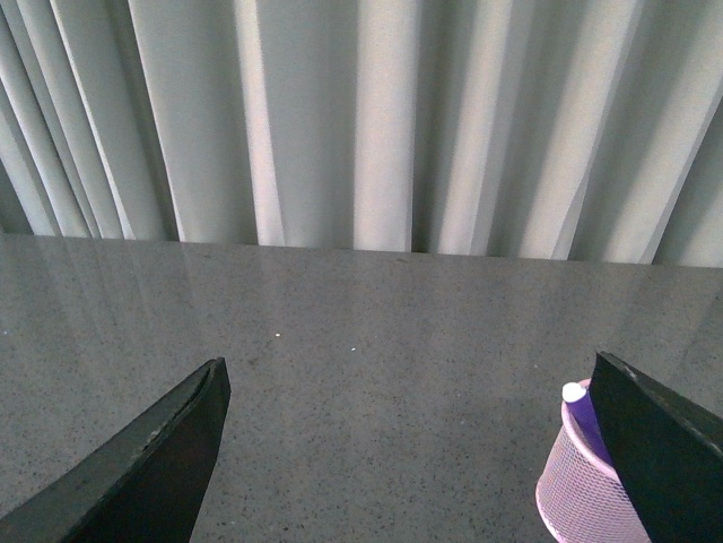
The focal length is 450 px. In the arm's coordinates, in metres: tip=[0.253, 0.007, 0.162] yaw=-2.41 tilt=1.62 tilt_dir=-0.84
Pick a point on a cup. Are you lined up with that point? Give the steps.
Cup: at (581, 499)
Spot straight below the gripper: below the image
Offset right in the image ~ 0.136 m
Offset up in the image ~ 0.106 m
Image right, in the arm's axes = (cos(yaw), sin(yaw)) = (cos(-2.41), sin(-2.41)) = (-0.744, -0.668)
Image up, in the arm's axes = (-sin(yaw), cos(yaw)) = (0.668, -0.744)
Move = offset right * image right + offset up * image up = 0.136 * (-0.744, -0.668) + 0.106 * (0.668, -0.744) = (-0.030, -0.170) m
New position = tip + move = (0.253, 0.007) + (-0.030, -0.170) = (0.223, -0.163) m
Distance to move = sqrt((-0.030)**2 + (-0.170)**2) = 0.173 m
Lined up (within 0.02 m)? 0.173 >= 0.02, so no
